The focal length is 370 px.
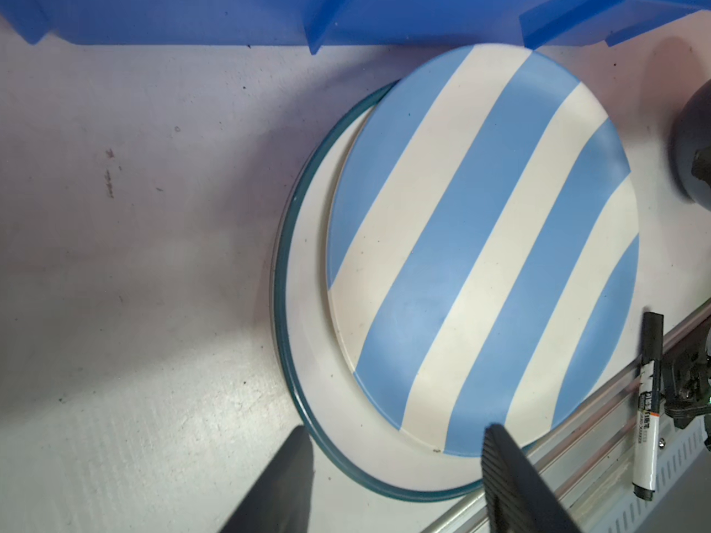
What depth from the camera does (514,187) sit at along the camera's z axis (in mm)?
194

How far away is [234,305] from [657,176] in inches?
15.01

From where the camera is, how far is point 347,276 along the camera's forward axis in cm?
16.7

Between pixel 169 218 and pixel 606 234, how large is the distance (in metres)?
0.24

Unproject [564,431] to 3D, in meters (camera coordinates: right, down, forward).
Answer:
(0.162, 0.118, 0.277)

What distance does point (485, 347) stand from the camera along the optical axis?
19.8 cm

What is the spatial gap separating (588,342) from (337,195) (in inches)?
7.14

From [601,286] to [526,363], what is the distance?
71mm

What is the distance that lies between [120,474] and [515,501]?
0.16 m

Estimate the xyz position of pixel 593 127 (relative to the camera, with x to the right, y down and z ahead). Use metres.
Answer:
(0.142, -0.077, 0.201)

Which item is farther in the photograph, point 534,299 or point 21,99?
point 534,299

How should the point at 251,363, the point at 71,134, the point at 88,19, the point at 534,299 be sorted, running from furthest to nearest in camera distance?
the point at 534,299 > the point at 251,363 > the point at 71,134 > the point at 88,19

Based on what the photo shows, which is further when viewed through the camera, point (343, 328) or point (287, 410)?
point (287, 410)

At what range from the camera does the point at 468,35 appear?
0.20 metres

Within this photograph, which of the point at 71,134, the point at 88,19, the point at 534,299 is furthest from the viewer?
the point at 534,299

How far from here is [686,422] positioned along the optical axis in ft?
1.10

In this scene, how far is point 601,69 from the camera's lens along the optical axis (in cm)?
27.7

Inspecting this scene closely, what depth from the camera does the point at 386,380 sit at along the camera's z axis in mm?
178

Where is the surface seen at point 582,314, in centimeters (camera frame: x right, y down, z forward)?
(14.2, 2.8, 21.9)

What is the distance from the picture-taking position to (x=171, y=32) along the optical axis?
14.5 cm

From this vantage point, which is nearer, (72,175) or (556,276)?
(72,175)

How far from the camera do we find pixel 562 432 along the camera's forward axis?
276 millimetres

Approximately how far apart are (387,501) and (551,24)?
10.89 inches
